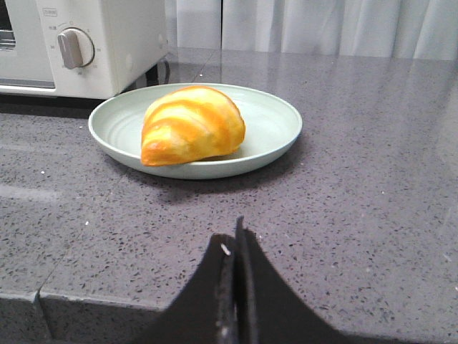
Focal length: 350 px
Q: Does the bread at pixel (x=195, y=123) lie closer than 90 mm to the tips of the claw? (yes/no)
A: no
